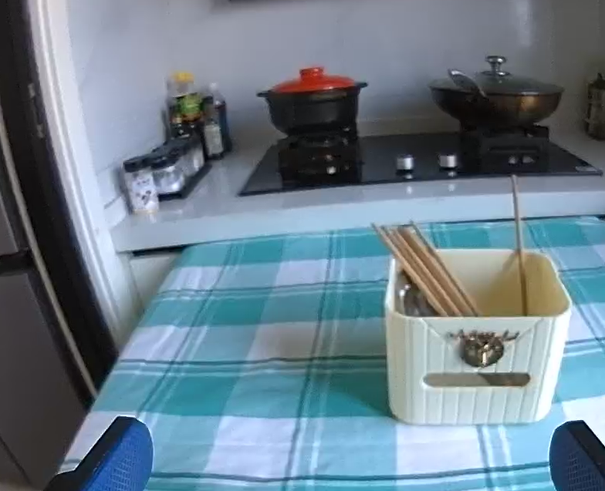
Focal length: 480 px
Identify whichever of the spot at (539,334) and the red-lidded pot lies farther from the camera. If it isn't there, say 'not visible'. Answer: Farther: the red-lidded pot
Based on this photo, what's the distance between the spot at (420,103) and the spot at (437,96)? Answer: Roughly 289 millimetres.
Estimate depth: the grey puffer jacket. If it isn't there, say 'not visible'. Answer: not visible
